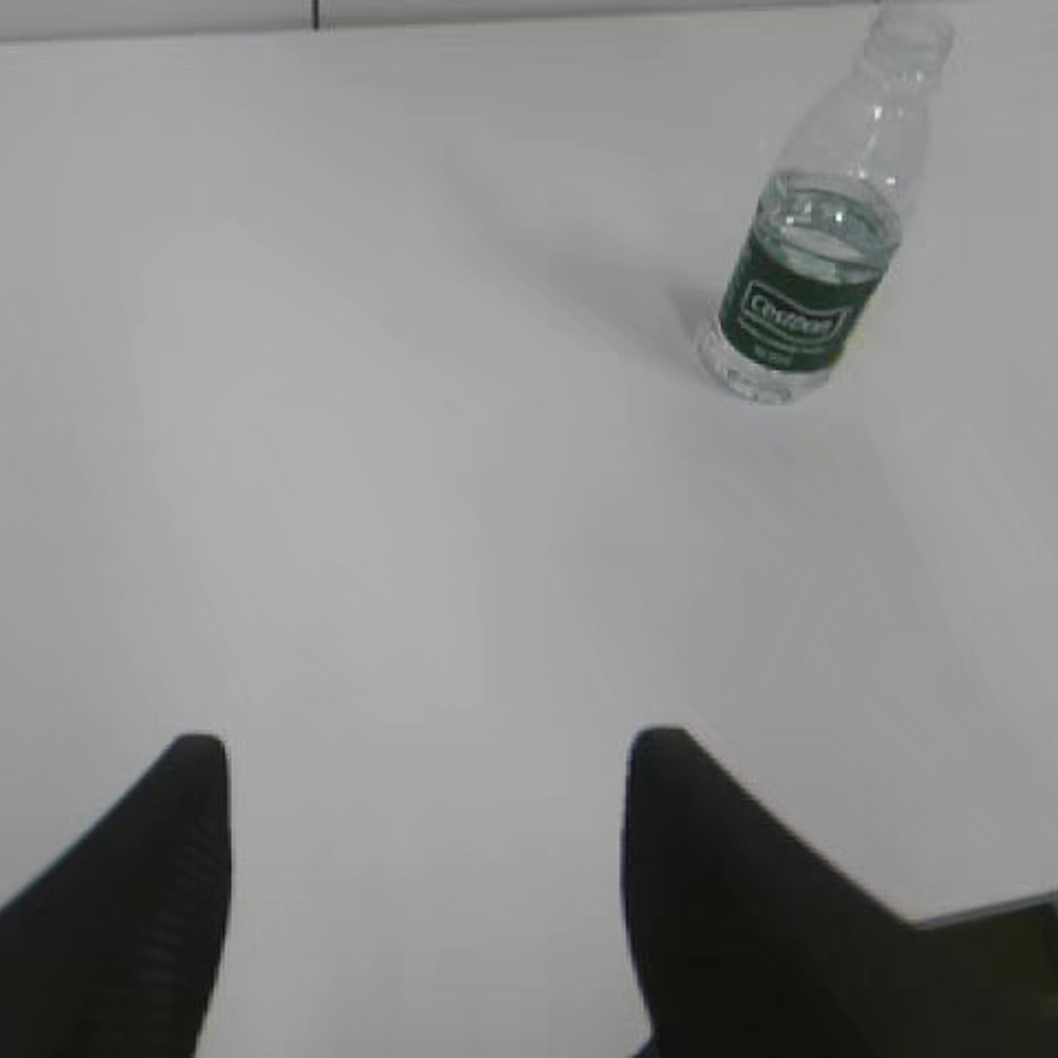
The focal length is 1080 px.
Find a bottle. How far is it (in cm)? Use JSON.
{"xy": [838, 197], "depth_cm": 41.6}
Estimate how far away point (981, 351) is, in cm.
51.5
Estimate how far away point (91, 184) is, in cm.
55.7
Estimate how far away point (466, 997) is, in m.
0.327
